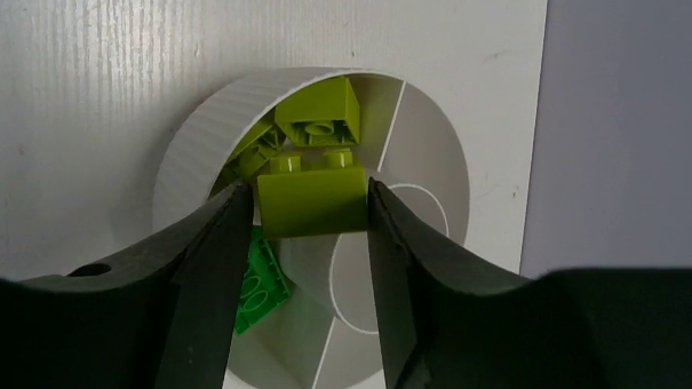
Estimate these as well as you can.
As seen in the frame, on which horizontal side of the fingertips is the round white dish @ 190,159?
Left.
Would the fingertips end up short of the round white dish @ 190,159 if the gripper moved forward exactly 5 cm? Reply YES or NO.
NO.
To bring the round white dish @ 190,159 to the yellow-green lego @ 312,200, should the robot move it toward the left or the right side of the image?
Right.
